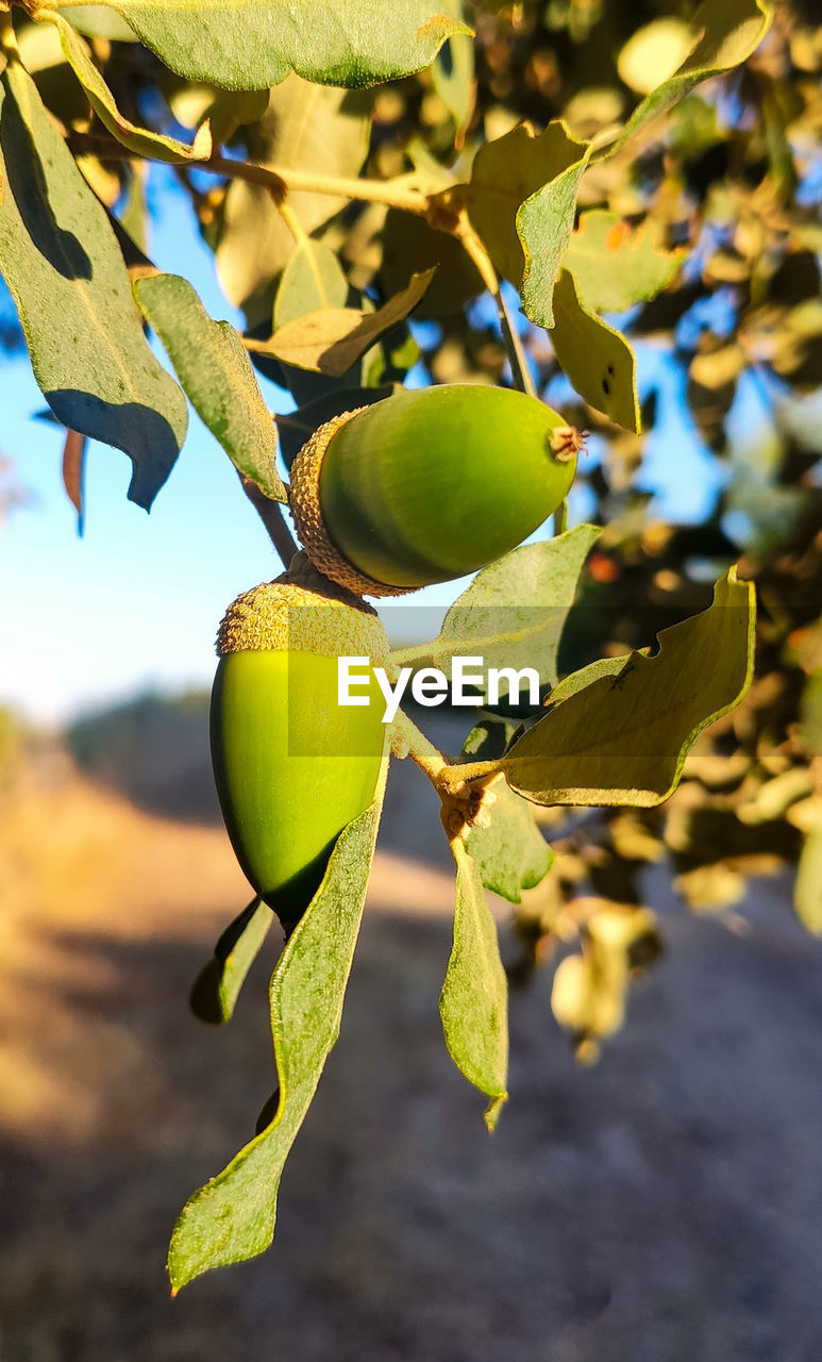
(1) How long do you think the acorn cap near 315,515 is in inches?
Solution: 0.6 inches
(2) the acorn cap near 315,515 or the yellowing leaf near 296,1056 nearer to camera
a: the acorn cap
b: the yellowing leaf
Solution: b: the yellowing leaf
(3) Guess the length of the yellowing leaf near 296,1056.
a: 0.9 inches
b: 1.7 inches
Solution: b: 1.7 inches
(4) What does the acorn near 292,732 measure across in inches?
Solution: 0.6 inches
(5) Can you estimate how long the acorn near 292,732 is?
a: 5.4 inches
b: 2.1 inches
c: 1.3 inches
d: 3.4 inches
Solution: c: 1.3 inches
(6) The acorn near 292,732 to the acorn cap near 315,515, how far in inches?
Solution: 0.8 inches
